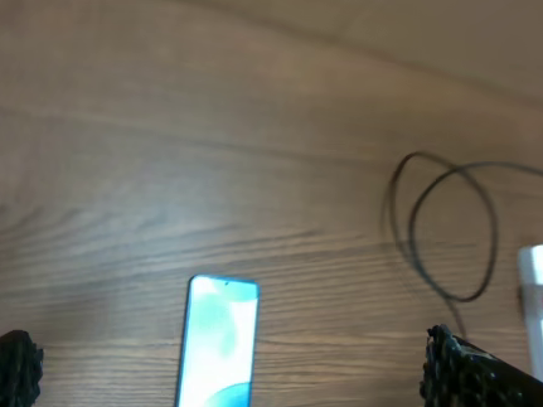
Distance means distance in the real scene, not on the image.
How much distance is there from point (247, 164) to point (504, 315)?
0.442 meters

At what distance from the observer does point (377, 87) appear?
581 mm

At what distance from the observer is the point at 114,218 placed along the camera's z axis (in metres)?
0.389

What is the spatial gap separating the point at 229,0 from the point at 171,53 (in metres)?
0.098

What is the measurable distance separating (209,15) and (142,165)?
0.204 metres

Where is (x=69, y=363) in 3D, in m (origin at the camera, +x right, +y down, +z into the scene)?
(-0.181, 0.144, 0.350)

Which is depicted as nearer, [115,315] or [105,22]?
[115,315]

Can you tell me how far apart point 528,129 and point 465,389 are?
30.07 inches

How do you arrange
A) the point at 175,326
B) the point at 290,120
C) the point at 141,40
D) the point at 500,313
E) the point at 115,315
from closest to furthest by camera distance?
the point at 115,315, the point at 175,326, the point at 141,40, the point at 290,120, the point at 500,313

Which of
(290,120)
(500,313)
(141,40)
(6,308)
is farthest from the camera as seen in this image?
(500,313)

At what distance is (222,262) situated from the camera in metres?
0.432

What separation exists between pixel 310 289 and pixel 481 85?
0.461m

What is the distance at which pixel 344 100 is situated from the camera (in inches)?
21.63

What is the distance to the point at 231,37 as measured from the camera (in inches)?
19.17

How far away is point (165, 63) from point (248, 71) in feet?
0.331

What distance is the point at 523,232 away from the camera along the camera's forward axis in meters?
0.667

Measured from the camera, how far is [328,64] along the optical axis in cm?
54.8

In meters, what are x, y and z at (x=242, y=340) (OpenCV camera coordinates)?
(-0.031, 0.141, 0.419)

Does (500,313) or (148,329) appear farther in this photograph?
(500,313)

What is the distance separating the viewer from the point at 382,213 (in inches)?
21.42

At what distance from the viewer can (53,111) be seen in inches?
14.94

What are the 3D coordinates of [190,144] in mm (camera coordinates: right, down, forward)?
(-88, -64, 439)

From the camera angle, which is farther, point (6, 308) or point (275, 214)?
point (275, 214)
